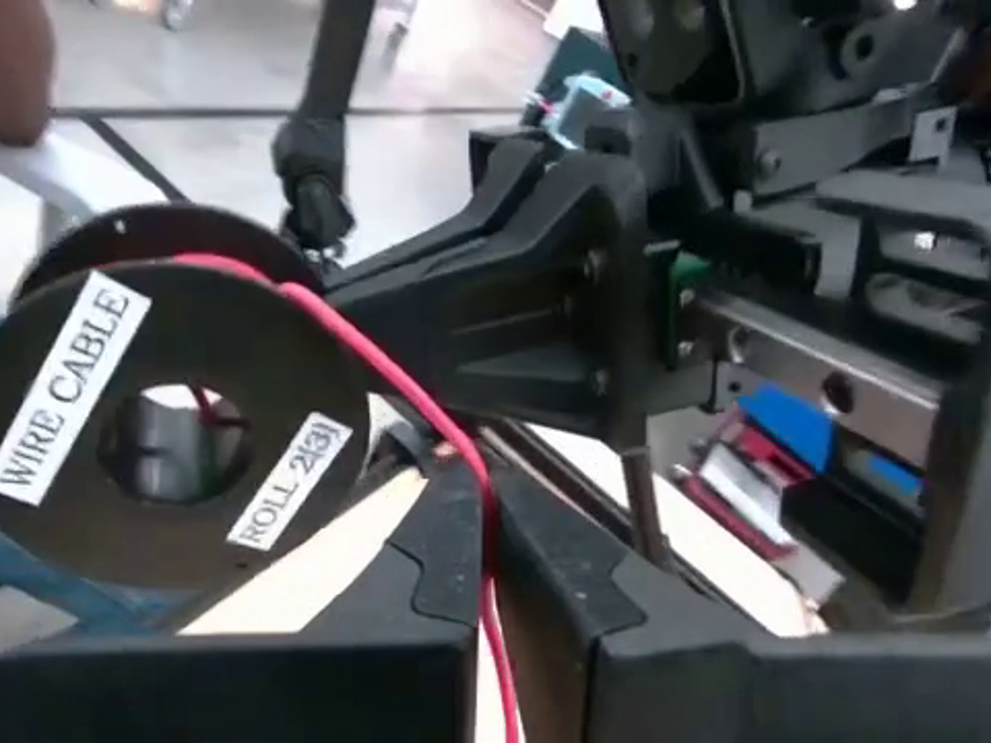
**Do you know how wide the reel at pixel (126, 322) is?**
approx. 6 centimeters

